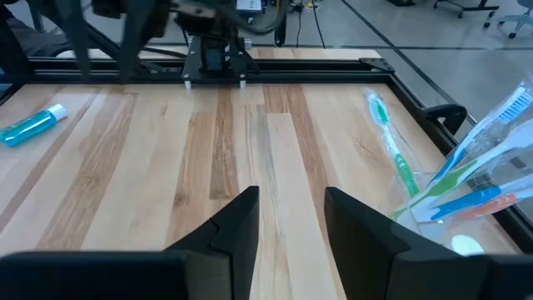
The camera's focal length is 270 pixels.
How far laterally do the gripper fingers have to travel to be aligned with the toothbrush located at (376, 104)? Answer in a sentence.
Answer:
The lateral offset of the toothbrush located at (376, 104) from the gripper fingertips is 9.2 cm right.
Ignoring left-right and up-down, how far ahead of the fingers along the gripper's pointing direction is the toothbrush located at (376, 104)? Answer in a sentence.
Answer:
The axial distance from the jaws to the toothbrush located at (376, 104) is 15.5 cm.
